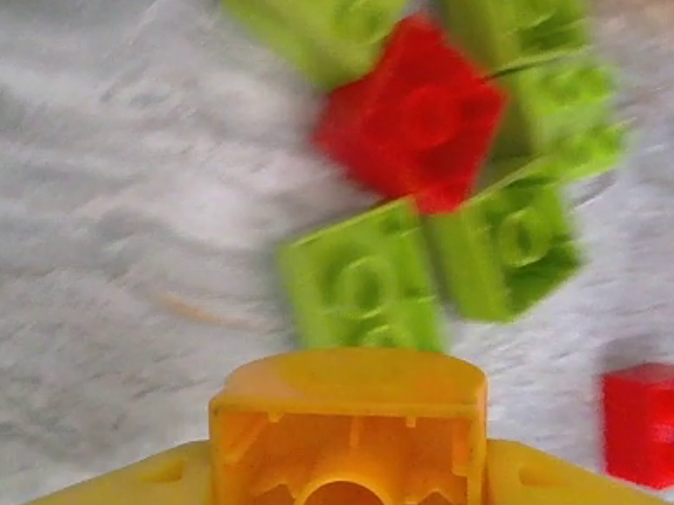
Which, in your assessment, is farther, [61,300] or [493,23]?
[493,23]

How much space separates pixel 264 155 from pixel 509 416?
3.99 inches

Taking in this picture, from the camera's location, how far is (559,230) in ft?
0.559

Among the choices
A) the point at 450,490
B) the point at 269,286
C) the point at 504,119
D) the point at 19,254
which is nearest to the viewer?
the point at 450,490

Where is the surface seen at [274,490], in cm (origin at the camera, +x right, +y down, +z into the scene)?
(-0.7, 2.8, 8.2)

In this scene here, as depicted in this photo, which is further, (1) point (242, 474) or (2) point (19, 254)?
(2) point (19, 254)

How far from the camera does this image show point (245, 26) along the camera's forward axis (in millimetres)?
145

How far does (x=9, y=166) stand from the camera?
4.78 inches

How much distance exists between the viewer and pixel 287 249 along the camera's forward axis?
142 millimetres

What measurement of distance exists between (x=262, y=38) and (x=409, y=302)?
0.068 meters

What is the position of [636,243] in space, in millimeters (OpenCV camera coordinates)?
(99, -3, 223)

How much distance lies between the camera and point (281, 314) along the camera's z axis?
0.151 m

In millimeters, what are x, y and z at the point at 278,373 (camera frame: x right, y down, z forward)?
(-8, 16, 91)

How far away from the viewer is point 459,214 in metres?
0.153

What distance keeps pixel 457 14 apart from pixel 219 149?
71mm

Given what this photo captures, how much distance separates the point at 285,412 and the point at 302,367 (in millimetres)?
15

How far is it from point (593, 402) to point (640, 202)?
68mm

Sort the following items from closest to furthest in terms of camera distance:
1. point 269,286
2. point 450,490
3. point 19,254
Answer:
point 450,490 → point 19,254 → point 269,286

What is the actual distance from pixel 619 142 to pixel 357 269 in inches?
3.35

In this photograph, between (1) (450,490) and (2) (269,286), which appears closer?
(1) (450,490)

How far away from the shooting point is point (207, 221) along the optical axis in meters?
0.142

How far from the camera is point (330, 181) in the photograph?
0.158m

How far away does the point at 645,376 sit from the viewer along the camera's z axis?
0.208 metres
